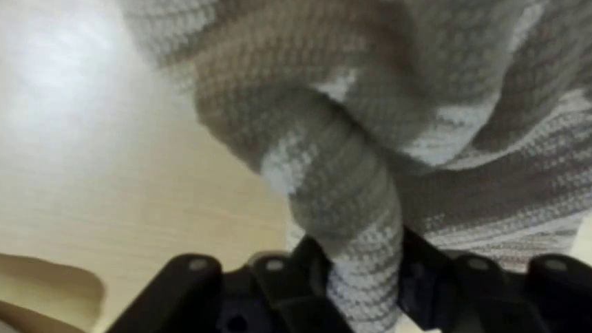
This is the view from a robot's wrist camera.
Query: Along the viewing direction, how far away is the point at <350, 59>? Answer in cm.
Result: 12.5 cm.
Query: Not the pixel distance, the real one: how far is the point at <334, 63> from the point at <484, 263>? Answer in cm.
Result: 6.1 cm.
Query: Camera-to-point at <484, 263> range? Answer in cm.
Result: 12.7 cm.
